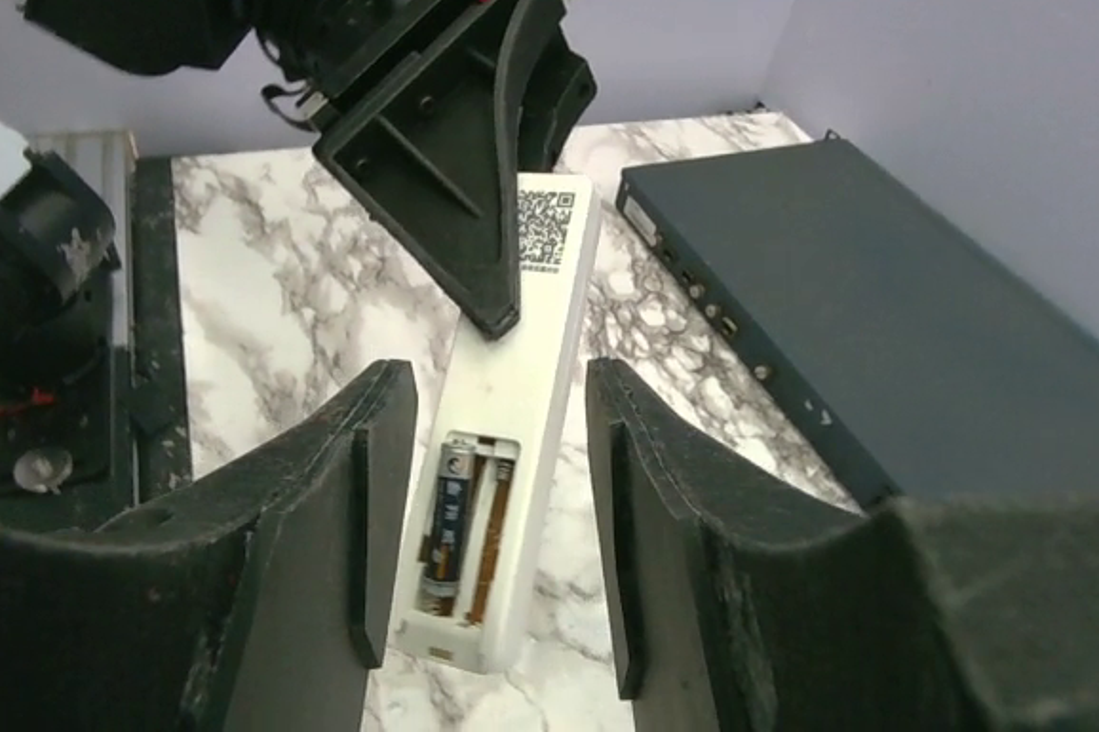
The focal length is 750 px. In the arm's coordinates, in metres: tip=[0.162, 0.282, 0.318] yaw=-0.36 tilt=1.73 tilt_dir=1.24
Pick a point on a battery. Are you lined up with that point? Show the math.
Battery: at (455, 476)
Where the gripper would land if lowered straight down: (453, 583)
Error right in the picture ≈ -0.002 m
Error up in the picture ≈ 0.024 m
Picture right, in the arm's axes = (cos(yaw), sin(yaw)) = (cos(-0.36), sin(-0.36)) = (0.936, -0.352)
Picture up, in the arm's axes = (-sin(yaw), cos(yaw)) = (0.352, 0.936)
Move = error right × picture right + error up × picture up = -0.002 × (0.936, -0.352) + 0.024 × (0.352, 0.936) = (0.007, 0.023) m
New position = tip + move = (0.162, 0.282) + (0.007, 0.023) = (0.169, 0.305) m
Distance to move = √(0.007² + 0.023²) = 0.024 m
Lined up (within 0.02 m)? 0.024 ≥ 0.02, so no
